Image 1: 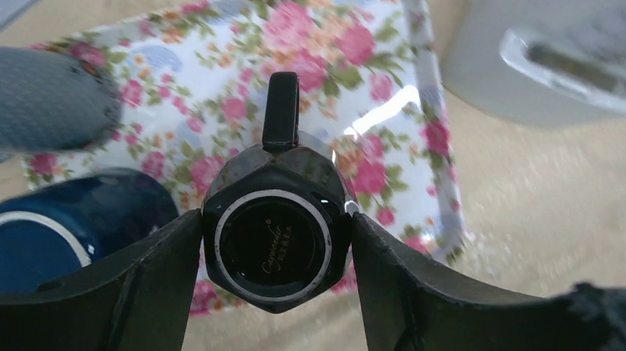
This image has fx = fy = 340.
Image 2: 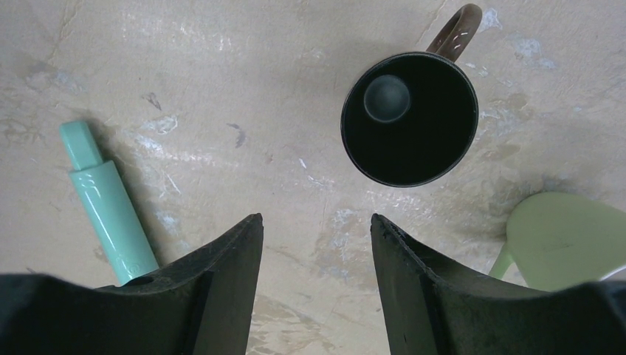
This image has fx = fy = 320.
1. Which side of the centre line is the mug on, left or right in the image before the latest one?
left
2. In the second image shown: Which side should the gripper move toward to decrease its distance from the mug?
right
